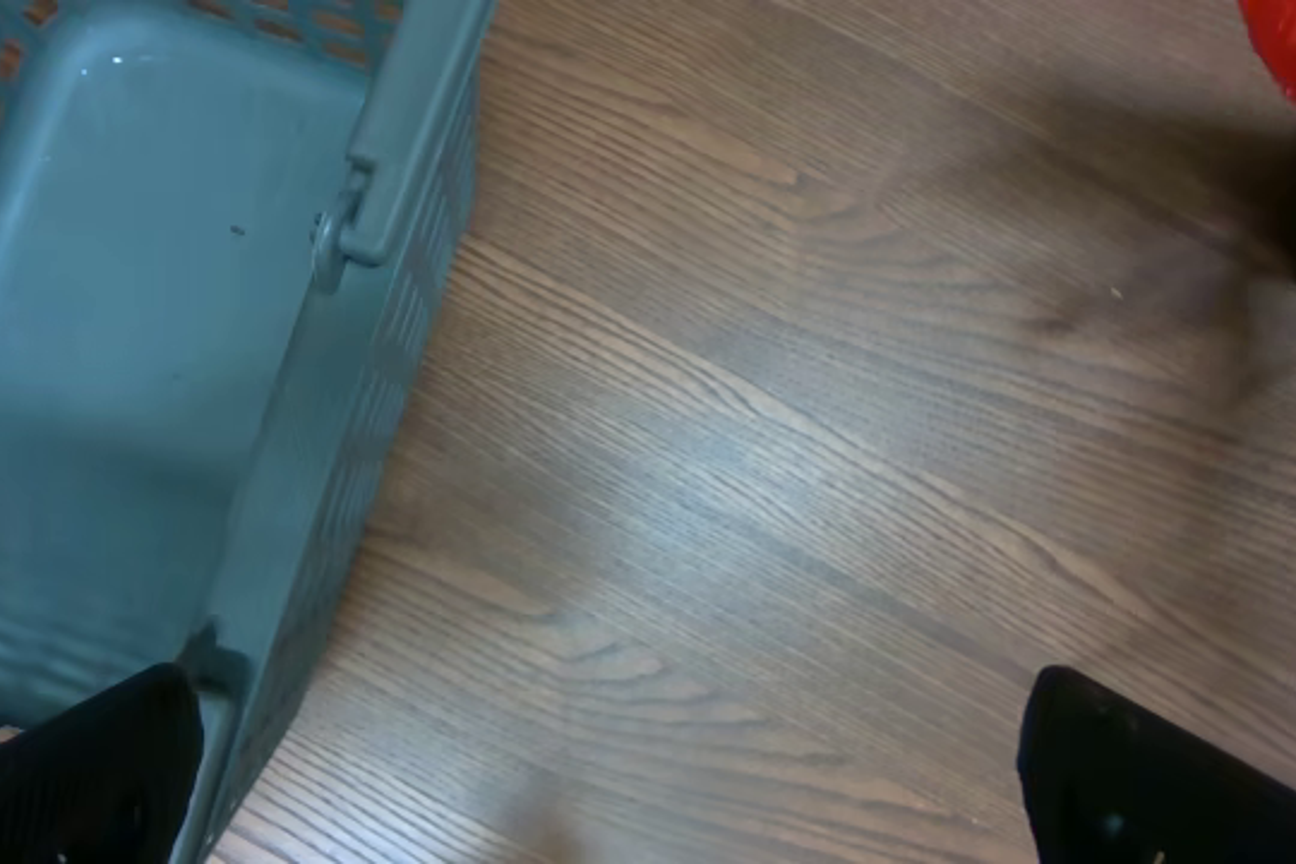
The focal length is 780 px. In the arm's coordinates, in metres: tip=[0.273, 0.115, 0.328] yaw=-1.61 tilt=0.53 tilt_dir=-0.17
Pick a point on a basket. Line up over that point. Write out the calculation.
Basket: pixel (150, 181)
Going straight down, the gripper lands at: (549, 535)
Gap right in the picture ~ -0.216 m
Gap up in the picture ~ 0.186 m
Picture right, in the arm's axes = (cos(yaw), sin(yaw)) = (cos(-1.61), sin(-1.61)) = (-0.039, -0.999)
Picture up, in the arm's axes = (-sin(yaw), cos(yaw)) = (0.999, -0.039)
Move = gap right * picture right + gap up * picture up = -0.216 * (-0.039, -0.999) + 0.186 * (0.999, -0.039) = (0.194, 0.209) m
Goal = tip + move = (0.273, 0.115) + (0.194, 0.209) = (0.467, 0.324) m
Distance to move = sqrt(0.194**2 + 0.209**2) = 0.285 m
Lined up before moving (within 0.02 m)? 0.285 >= 0.02, so no
